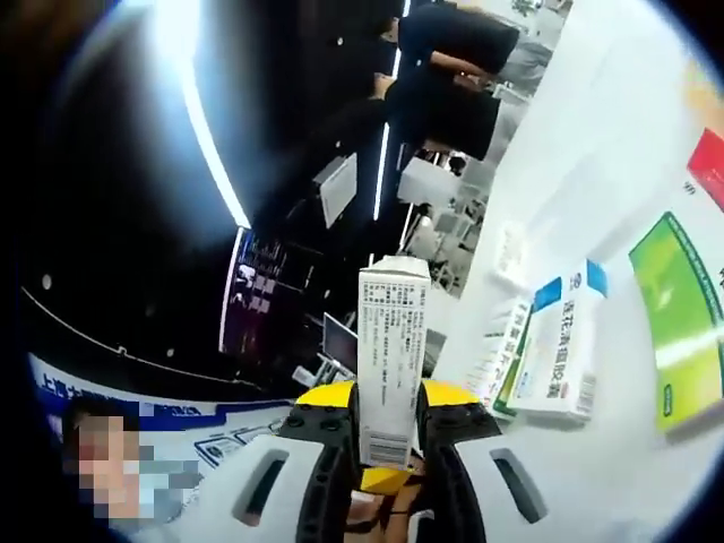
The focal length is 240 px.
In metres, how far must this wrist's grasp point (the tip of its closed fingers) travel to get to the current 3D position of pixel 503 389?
0.176

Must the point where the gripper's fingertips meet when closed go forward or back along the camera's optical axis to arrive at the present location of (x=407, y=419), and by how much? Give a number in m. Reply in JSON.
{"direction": "back", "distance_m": 0.027}

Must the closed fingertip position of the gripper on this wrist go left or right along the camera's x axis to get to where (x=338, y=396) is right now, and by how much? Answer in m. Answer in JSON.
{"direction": "left", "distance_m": 0.032}

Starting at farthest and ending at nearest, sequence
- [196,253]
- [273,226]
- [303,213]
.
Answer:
[303,213], [273,226], [196,253]

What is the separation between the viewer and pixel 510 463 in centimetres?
4.7

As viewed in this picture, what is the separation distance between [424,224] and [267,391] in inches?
173.49

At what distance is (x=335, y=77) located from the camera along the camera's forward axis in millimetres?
2350

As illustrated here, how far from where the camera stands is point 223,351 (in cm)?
265.0

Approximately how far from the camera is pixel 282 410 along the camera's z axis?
327.6cm

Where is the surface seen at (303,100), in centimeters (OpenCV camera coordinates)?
(-99.5, -212.1, 219.9)

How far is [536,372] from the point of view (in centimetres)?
19.0

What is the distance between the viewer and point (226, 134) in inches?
63.09

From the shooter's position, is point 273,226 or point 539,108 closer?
point 539,108

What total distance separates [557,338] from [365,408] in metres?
0.190

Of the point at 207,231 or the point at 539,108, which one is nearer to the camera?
the point at 539,108

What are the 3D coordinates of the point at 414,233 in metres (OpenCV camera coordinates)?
(0.570, -0.832, 4.701)

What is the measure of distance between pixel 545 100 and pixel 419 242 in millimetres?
4129

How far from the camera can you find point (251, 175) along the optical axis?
218.8 cm

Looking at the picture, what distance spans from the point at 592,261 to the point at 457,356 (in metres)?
0.411

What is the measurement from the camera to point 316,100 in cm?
236.3

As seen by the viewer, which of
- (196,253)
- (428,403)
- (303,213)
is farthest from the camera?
(303,213)

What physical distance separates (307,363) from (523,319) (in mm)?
4530

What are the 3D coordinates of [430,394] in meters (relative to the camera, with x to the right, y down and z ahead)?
(0.019, 0.050, 0.091)

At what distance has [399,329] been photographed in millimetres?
96

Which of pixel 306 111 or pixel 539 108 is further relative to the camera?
pixel 306 111

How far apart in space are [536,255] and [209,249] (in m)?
2.716

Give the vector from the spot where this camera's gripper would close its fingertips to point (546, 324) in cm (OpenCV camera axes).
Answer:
(15.9, -0.4, 8.2)
